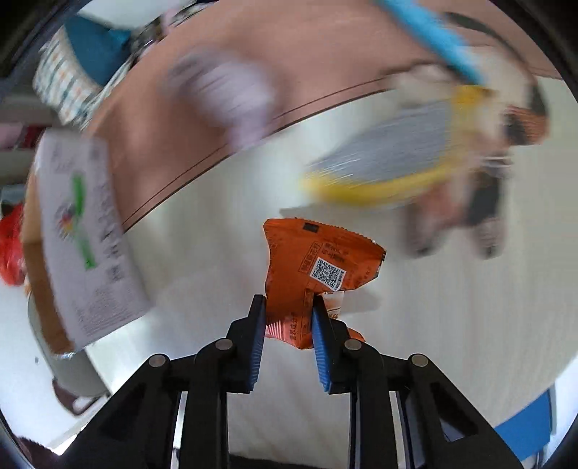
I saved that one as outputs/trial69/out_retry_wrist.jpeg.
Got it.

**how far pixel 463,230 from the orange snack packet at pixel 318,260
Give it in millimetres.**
~125 mm

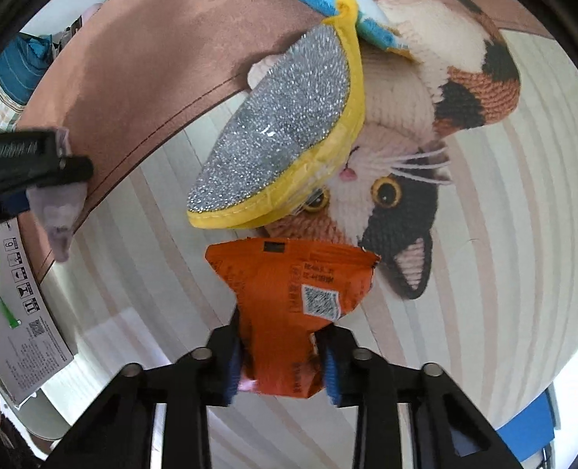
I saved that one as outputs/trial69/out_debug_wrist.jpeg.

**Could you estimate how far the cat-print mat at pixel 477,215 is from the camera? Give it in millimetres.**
~113 mm

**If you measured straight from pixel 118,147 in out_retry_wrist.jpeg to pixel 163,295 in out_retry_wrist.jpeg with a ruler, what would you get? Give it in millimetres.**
~213 mm

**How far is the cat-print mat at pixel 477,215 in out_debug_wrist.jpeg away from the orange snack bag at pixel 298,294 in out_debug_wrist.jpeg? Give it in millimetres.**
~119 mm

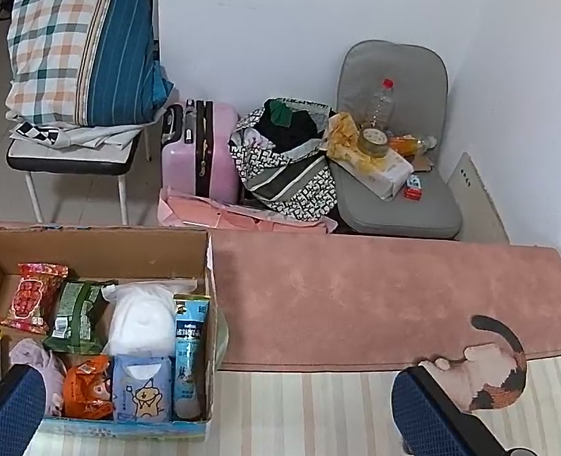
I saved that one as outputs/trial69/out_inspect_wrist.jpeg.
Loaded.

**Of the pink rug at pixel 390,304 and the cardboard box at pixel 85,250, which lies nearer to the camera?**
the cardboard box

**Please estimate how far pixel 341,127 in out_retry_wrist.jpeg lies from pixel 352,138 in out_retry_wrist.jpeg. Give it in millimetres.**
~12 mm

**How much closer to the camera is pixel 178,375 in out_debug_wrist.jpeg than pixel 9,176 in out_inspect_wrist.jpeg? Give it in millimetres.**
1552 mm

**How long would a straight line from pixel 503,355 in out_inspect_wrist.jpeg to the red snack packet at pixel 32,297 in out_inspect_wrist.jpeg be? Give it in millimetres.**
~740 mm

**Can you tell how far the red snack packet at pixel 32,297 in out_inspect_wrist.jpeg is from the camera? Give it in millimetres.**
~497 mm

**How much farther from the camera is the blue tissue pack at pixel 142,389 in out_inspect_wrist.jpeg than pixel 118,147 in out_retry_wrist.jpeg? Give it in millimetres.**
241 mm

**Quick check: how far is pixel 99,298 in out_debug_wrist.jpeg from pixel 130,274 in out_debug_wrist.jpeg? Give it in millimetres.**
~57 mm

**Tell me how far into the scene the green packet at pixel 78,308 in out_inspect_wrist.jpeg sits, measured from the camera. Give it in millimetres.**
~500 mm

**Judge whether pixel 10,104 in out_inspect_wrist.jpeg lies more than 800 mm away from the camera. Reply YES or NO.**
YES

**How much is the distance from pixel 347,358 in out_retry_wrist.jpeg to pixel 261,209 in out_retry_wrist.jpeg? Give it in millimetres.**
~133 mm

